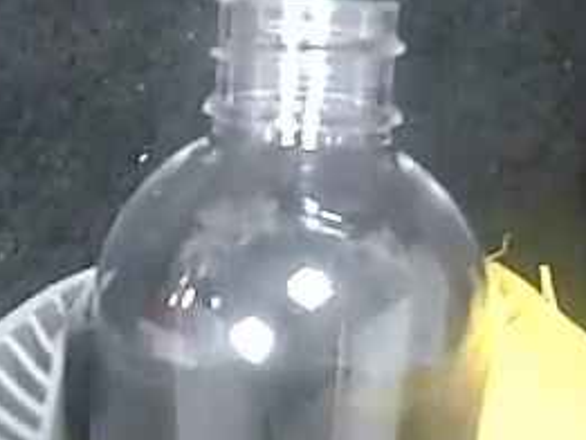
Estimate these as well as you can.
Looking at this photo, is the point at (48, 283) or the point at (315, 102) farther from where the picture was taken? Answer in a sentence.
Answer:
The point at (48, 283) is further away.
The point at (32, 52): more than 17 cm from the lens or not? (Y/N)
Answer:
N
How far away does the point at (194, 349) sit from the point where this was shot? Tell me briefly.
Answer:
Close to 9.6 cm.
Say the depth of the point at (293, 167). Tell me briefly.
Answer:
10.1 cm from the camera.
What's the camera depth reading for the point at (32, 39)? Tell me briefly.
Answer:
About 12.0 cm from the camera.
Where along the depth axis is the point at (504, 429), counting from the camera? Answer in a sentence.
Answer:
The depth is 9.9 cm.
